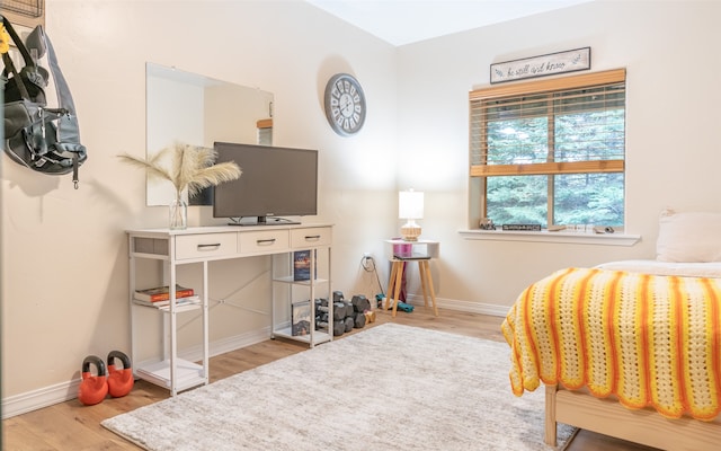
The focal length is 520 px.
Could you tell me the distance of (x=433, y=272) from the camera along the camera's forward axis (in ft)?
16.7

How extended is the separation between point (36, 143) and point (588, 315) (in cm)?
250

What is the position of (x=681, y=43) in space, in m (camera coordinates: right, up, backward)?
(2.38, 1.35, -3.83)

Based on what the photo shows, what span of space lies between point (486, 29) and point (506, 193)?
150 centimetres

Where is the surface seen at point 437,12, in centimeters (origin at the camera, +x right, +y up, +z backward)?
(66, 181, -440)

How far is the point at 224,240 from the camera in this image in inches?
118

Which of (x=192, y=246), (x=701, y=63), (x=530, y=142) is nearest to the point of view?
(x=192, y=246)

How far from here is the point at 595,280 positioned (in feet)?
6.74

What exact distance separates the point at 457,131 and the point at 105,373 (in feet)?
11.7

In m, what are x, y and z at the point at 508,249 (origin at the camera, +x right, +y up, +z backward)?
(1.33, -0.22, -4.62)

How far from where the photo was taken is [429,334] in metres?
3.96

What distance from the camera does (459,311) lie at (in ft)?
15.9

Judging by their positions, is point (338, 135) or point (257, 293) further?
point (338, 135)

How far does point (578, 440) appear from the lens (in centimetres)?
221

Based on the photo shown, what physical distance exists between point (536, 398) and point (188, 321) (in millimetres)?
2133

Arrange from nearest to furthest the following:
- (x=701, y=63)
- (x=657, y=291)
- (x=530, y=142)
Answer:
(x=657, y=291) < (x=701, y=63) < (x=530, y=142)

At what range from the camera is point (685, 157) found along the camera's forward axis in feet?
12.5

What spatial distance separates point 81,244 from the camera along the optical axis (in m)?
2.73

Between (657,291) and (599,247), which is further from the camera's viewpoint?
(599,247)

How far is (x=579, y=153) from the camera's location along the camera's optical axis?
4320mm

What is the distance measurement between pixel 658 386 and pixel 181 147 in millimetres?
2544

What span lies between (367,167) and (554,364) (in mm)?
3134

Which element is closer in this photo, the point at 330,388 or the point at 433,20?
the point at 330,388
